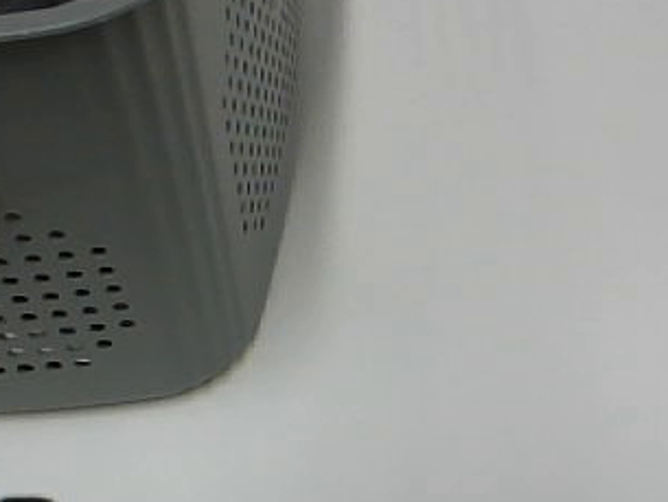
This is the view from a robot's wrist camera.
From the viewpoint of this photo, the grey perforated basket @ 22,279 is 35.9 cm away.
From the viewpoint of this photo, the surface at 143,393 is 42.0 cm away.
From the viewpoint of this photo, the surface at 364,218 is 48.8 cm away.
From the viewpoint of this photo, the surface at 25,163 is 31.9 cm away.
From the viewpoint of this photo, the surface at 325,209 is 49.4 cm away.
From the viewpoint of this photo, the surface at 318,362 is 43.7 cm away.
